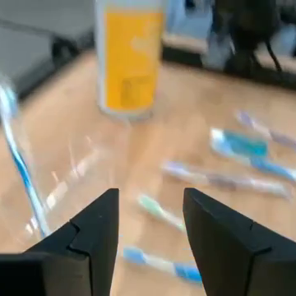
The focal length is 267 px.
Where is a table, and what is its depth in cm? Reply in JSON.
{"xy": [288, 222], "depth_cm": 34.3}
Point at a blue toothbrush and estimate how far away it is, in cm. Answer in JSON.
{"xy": [16, 148], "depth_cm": 41.1}
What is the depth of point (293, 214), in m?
0.351
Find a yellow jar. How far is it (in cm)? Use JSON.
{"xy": [129, 56], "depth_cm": 39.5}
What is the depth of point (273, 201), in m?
0.367
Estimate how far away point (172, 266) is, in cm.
29.4
